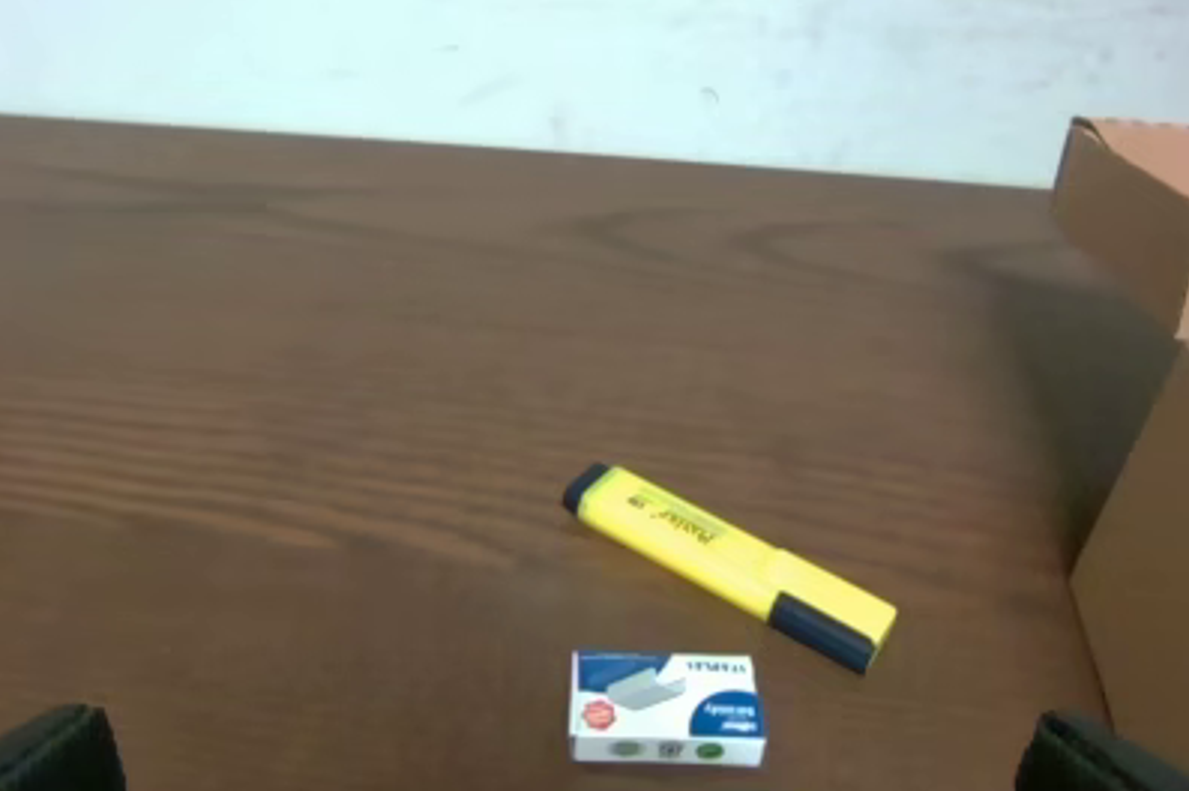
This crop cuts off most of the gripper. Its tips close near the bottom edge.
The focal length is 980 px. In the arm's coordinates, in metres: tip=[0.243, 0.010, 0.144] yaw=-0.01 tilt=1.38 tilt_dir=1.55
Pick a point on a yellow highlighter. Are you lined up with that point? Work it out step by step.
Yellow highlighter: pixel (756, 576)
Spot straight below the gripper: below the image
Error right in the image ≈ 0.068 m
Error up in the image ≈ 0.163 m
Image right, in the arm's axes = (cos(yaw), sin(yaw)) = (cos(-0.01), sin(-0.01)) = (1.000, -0.010)
Image up, in the arm's axes = (-sin(yaw), cos(yaw)) = (0.010, 1.000)
Move = error right * image right + error up * image up = 0.068 * (1.000, -0.010) + 0.163 * (0.010, 1.000) = (0.070, 0.162) m
New position = tip + move = (0.243, 0.010) + (0.070, 0.162) = (0.313, 0.172) m
Distance to move = sqrt(0.070^2 + 0.162^2) = 0.176 m
Lined up (within 0.02 m)? 0.176 >= 0.02, so no
